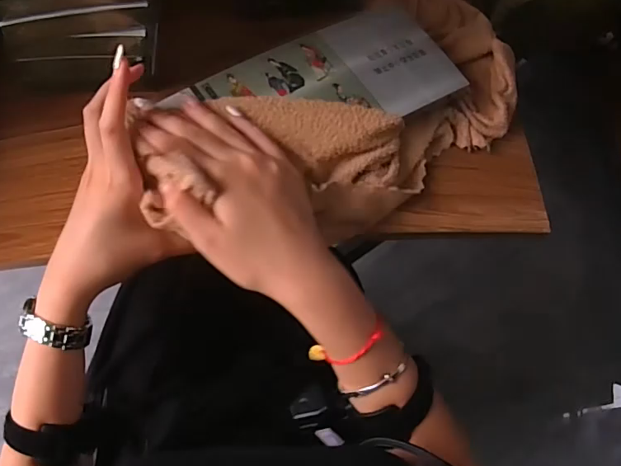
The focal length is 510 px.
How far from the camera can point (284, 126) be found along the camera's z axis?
376mm

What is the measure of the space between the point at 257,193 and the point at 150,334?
315mm

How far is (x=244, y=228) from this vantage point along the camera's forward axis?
310 mm

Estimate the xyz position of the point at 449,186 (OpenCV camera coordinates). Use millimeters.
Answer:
(125, -45, 443)

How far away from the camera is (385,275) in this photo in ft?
3.783

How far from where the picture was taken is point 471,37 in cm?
49.2

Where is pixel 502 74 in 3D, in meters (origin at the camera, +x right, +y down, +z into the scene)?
(0.202, -0.164, 0.473)

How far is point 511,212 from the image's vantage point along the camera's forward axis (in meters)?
0.457

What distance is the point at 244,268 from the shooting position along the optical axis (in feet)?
1.027

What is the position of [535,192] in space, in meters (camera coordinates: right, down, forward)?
(0.227, -0.049, 0.473)

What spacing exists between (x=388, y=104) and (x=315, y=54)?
72mm

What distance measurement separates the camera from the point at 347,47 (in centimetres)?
42.0

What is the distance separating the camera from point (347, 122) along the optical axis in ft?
1.273

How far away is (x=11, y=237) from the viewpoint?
1.100 ft
